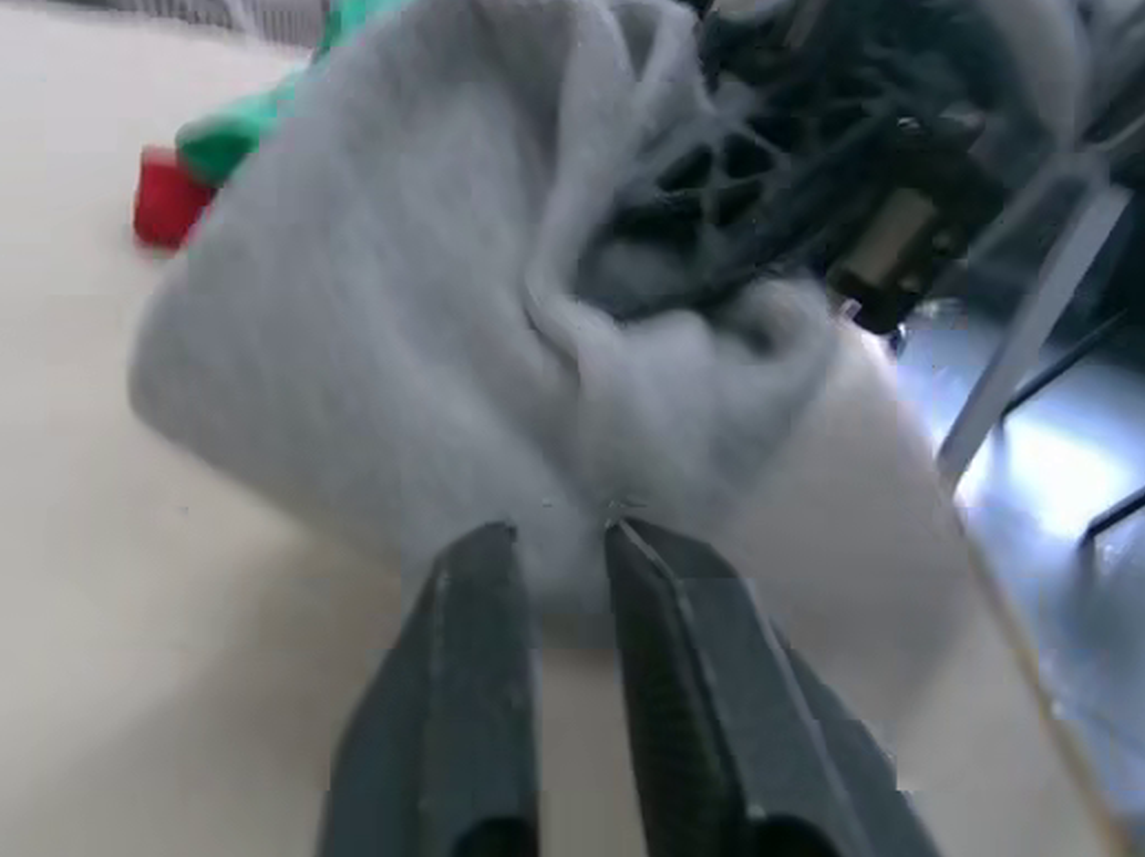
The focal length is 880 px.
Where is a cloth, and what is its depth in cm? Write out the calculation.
Location: (370, 339)
Opposite edges: (277, 129), (777, 444)
Apparent span = sqrt((777 - 277)^2 + (444 - 129)^2) = 591 px
Physical span ≈ 8.0 cm
Distance = focal length * physical span / apparent span = 880 * 8.0 / 591 = 11.9 cm
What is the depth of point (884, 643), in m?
0.182
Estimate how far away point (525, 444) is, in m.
0.112
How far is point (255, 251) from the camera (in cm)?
11.1
